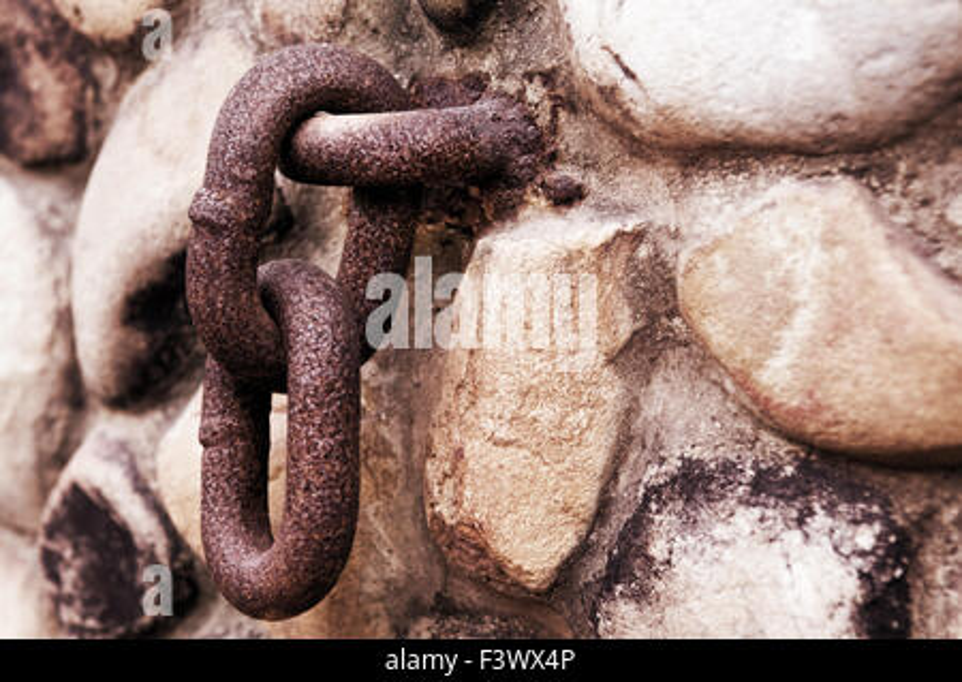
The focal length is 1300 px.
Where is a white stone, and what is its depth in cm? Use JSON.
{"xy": [146, 204], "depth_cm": 67.7}
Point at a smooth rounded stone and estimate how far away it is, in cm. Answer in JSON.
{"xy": [533, 396], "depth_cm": 55.6}
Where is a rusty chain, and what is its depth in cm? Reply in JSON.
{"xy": [306, 302], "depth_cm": 52.1}
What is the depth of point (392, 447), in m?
0.629
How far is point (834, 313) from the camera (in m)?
0.496
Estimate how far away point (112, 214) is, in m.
0.697
